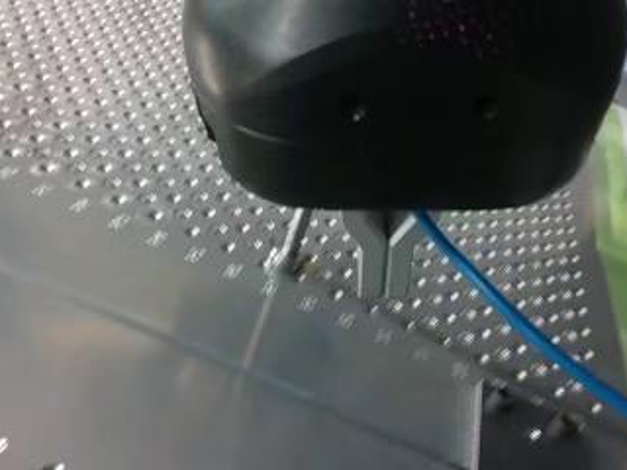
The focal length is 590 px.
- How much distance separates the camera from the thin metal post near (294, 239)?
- about 29.8 cm
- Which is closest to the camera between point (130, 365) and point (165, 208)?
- point (130, 365)
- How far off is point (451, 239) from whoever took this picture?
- about 37.5 cm
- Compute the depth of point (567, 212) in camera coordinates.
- about 45.9 cm
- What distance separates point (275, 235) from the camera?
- about 32.3 cm
